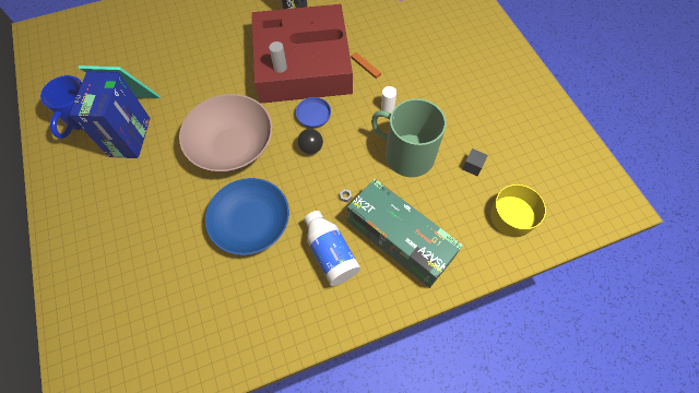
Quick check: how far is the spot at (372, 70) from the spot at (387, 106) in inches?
About 4.1 inches.
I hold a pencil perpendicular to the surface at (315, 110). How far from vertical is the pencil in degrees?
About 0 deg.
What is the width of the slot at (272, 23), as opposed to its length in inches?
About 0.8 inches.
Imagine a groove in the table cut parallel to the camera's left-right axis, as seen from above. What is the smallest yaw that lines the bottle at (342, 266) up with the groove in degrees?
About 61 deg.
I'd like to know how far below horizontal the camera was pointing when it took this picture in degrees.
About 64 deg.
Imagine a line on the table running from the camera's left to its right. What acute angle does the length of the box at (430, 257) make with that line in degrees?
About 41 deg.
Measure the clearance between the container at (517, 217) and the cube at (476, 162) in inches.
About 2.1 inches.
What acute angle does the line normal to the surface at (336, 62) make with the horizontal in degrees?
About 90 deg.
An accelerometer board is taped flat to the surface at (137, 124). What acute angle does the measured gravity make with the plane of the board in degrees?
About 0 deg.
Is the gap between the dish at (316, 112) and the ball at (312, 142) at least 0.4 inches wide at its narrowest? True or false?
True.
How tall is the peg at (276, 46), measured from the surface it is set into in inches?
About 2.1 inches.
